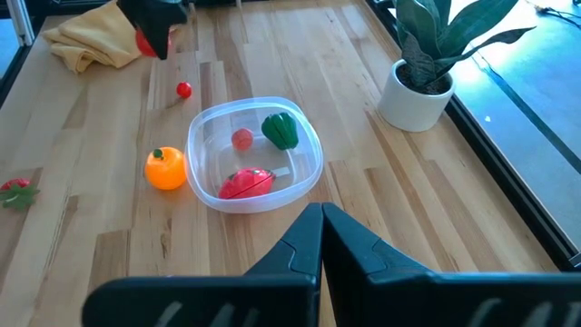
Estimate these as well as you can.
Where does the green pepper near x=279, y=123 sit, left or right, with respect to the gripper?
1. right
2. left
2
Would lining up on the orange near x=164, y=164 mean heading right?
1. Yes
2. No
2
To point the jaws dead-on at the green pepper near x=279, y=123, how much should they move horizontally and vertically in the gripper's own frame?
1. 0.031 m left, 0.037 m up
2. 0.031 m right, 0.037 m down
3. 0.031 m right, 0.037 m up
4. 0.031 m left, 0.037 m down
4
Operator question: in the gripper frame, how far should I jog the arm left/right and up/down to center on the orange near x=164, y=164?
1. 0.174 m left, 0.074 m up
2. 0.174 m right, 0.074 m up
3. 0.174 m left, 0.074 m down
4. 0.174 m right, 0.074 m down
3
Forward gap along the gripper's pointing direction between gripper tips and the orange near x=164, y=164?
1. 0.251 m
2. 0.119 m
1
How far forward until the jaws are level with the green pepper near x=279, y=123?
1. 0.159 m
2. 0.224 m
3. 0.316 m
3
